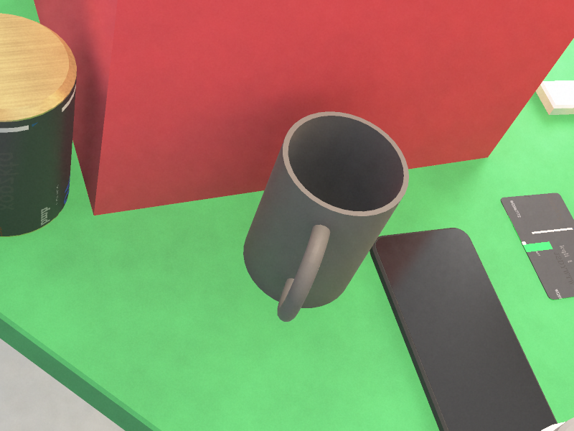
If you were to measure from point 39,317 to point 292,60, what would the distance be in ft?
0.651

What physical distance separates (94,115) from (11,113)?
0.214ft

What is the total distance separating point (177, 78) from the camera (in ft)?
1.358

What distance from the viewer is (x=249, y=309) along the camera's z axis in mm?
480

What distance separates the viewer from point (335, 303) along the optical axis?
0.499 meters

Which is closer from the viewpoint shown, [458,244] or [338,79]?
[338,79]

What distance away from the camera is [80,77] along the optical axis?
462 millimetres

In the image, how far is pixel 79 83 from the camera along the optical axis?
0.469 metres

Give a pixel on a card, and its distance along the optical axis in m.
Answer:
[546, 239], 0.575 m

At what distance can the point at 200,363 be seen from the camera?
453mm

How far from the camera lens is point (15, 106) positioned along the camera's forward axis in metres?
0.384

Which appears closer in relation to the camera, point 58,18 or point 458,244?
point 58,18

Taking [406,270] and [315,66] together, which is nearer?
[315,66]

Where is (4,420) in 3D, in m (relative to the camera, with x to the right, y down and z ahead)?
(-0.414, 0.301, 1.174)

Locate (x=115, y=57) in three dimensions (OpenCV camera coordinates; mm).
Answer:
(-83, -76, 386)

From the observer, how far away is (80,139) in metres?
0.495

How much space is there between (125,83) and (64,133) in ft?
0.154

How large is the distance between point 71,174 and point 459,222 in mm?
266

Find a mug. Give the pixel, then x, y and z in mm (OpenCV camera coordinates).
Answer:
(296, 218), at (5, 1, 428)
